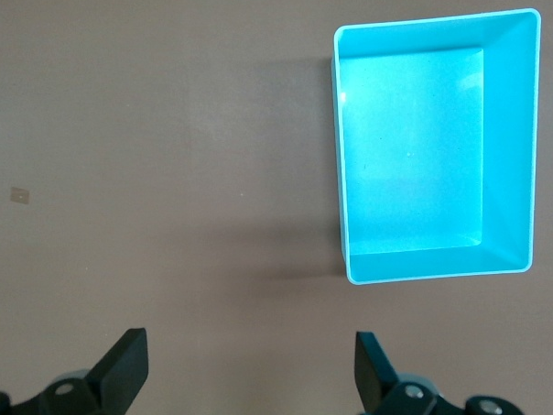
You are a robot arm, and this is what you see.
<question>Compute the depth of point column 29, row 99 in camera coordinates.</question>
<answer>0.535 m</answer>
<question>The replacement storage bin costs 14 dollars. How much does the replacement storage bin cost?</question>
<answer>The replacement storage bin costs 14 dollars.</answer>
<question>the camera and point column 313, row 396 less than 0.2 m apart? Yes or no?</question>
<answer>No</answer>
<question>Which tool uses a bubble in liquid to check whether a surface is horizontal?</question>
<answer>A spirit level</answer>
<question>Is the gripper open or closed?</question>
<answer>The gripper is open.</answer>
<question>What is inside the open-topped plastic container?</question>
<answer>Nothing, it's empty</answer>
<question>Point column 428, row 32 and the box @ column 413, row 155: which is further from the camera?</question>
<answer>The box @ column 413, row 155</answer>
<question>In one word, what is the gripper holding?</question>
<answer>Nothing</answer>
